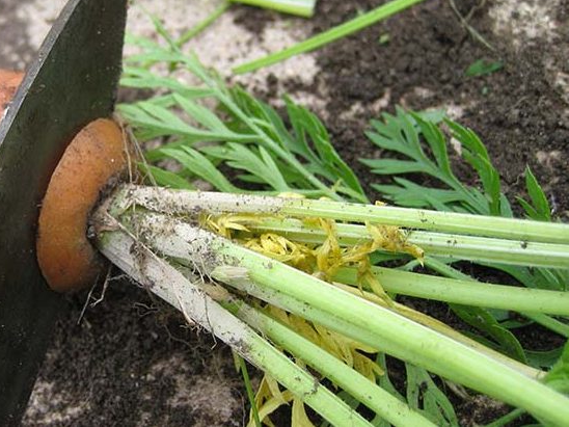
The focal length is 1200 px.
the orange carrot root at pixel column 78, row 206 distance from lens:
27 cm.
